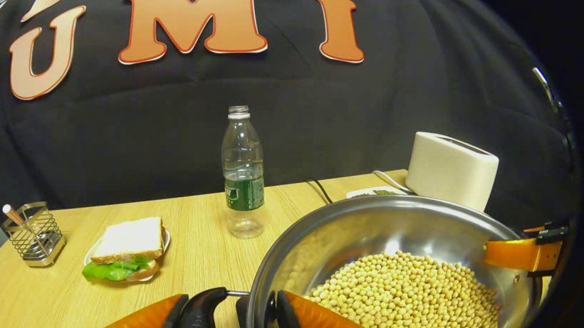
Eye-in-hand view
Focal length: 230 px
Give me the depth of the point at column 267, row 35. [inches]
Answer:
19.5 in
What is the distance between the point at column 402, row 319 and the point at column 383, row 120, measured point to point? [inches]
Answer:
25.7 in
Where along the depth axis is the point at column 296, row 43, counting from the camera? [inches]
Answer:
20.9 in
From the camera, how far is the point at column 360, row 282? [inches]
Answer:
7.5 in
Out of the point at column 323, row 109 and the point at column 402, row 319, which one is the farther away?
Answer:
the point at column 323, row 109
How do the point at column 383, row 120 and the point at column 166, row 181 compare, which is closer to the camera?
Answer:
the point at column 166, row 181
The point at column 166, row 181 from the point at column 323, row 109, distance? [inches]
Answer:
19.2 in
